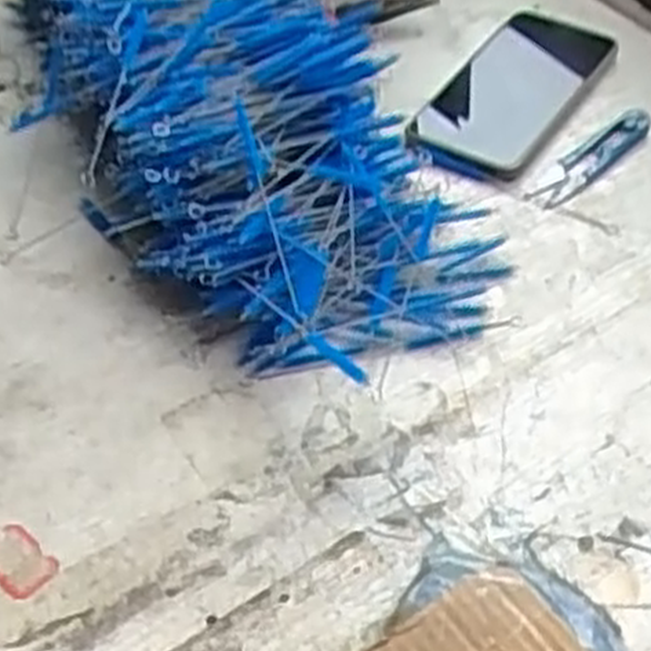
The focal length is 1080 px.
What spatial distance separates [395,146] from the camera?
0.62 metres

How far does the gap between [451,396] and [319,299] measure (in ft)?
0.27

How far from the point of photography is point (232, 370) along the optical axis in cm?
54.7

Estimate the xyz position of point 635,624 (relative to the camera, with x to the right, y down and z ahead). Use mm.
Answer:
(130, 125, 441)

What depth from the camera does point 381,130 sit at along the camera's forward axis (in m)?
0.61

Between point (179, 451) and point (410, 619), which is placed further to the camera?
point (179, 451)

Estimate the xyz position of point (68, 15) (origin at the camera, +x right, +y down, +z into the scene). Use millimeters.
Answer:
(-151, -181, 654)

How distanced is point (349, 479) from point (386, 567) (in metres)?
0.05

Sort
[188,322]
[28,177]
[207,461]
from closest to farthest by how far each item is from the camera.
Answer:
[207,461], [188,322], [28,177]

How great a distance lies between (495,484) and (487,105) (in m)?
0.81

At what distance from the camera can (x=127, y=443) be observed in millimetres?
516

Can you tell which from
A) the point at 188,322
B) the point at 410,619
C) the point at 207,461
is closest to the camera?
the point at 410,619

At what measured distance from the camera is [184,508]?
0.49 m

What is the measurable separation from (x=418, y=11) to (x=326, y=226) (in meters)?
0.27

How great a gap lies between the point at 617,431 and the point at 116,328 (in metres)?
0.26

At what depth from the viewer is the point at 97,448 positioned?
517 millimetres

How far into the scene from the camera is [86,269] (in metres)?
0.60

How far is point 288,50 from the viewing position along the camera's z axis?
0.62 m

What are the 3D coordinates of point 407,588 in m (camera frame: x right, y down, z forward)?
(0.035, 0.112, 0.456)

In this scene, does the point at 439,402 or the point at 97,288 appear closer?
the point at 439,402

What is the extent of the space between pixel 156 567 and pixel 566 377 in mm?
222

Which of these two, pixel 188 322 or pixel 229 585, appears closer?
pixel 229 585

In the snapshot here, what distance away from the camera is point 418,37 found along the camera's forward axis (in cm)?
76.4
